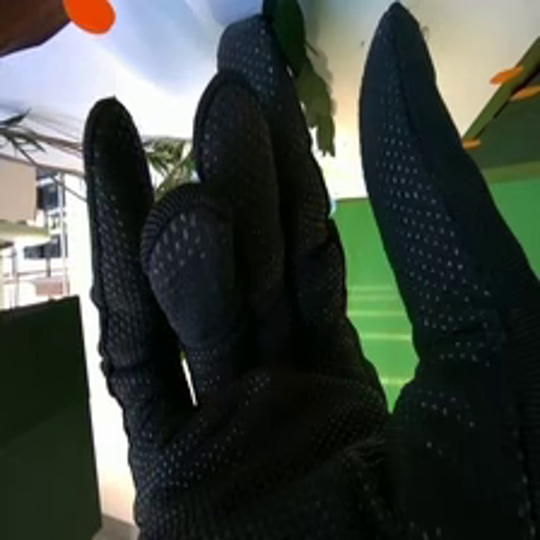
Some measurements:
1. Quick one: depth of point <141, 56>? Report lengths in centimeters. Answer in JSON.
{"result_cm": 11.6}
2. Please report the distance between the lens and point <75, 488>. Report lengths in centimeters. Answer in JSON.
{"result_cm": 59.9}
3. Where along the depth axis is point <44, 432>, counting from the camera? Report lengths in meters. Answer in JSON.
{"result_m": 0.561}
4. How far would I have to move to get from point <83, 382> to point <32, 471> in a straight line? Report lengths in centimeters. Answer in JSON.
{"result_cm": 12.5}
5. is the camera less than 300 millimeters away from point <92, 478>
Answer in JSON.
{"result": false}
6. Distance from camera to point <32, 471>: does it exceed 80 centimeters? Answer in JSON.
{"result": false}
